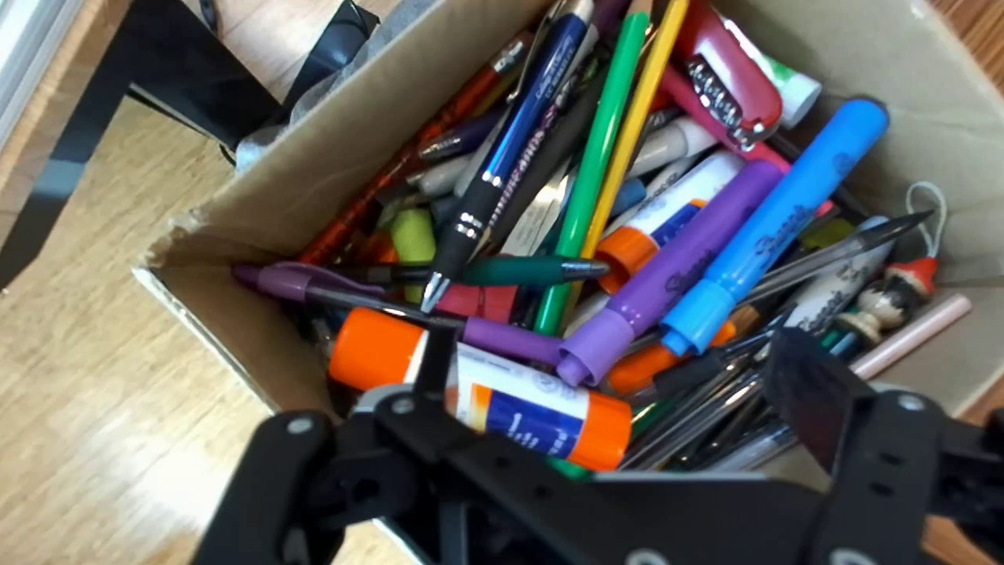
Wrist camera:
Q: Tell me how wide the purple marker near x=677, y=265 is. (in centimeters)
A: About 1.7 cm across.
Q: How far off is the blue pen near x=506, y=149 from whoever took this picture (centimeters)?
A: Looks like 20.6 cm.
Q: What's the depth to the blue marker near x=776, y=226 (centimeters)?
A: Around 20.7 cm.
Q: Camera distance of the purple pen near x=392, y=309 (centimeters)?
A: I'd say 20.8 cm.
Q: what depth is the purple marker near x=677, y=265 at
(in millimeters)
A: 207 mm from the camera.
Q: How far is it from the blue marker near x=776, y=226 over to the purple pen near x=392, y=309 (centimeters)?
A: Best guess: 14.2 cm.
